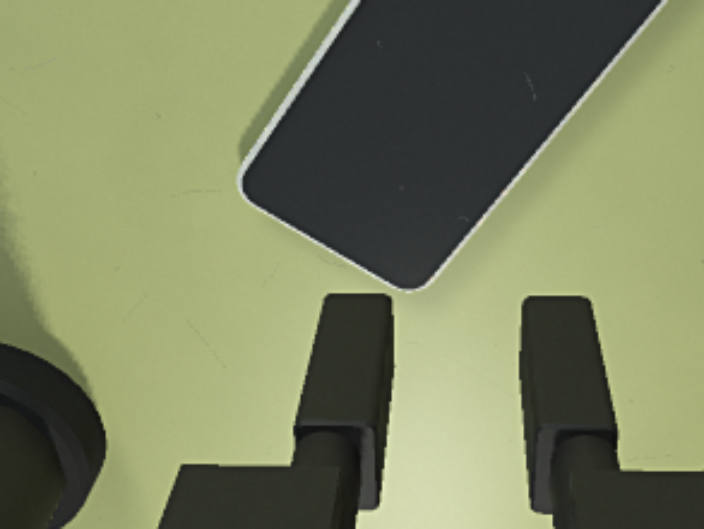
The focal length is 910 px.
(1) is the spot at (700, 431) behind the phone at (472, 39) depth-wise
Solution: yes
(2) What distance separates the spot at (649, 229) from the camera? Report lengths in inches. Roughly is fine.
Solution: 12 in
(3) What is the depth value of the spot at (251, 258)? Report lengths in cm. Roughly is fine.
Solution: 33 cm
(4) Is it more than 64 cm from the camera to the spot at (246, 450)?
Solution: no
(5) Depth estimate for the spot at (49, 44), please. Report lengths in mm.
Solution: 297 mm
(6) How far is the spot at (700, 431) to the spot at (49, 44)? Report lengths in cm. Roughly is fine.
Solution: 28 cm
